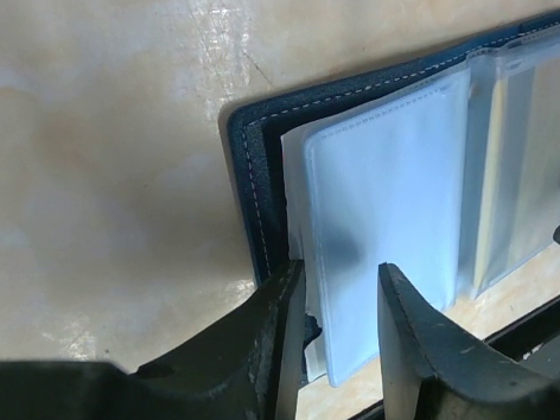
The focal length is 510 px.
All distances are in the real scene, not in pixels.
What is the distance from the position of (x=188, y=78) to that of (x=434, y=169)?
0.260 feet

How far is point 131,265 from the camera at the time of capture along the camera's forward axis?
12.7cm

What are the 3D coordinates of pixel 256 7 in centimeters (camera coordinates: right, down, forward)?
(-0.5, -4.5, 11.4)

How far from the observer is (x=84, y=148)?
0.110m

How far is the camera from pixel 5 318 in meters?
0.118

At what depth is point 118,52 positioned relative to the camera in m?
0.105

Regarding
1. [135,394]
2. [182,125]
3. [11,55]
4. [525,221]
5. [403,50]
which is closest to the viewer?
[135,394]

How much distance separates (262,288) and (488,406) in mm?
82

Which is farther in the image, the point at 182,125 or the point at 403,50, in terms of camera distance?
the point at 403,50

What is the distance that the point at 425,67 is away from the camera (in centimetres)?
14.2

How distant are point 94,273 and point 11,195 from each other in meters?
0.026

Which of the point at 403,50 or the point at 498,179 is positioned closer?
the point at 403,50

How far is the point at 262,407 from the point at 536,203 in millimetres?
156

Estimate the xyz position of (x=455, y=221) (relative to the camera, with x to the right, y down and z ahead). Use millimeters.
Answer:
(60, 4, 171)

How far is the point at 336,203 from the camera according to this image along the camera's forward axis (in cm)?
13.6

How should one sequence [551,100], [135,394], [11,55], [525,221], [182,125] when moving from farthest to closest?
[525,221] → [551,100] → [182,125] → [11,55] → [135,394]

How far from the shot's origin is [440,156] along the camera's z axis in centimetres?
15.3

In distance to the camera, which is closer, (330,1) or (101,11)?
(101,11)

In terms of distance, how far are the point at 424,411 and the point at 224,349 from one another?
0.115ft

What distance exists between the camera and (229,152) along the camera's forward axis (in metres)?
0.127

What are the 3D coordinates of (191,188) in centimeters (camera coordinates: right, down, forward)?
(-2.1, -0.5, 12.7)

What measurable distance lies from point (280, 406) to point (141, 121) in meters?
0.066

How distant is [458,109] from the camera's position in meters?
0.148
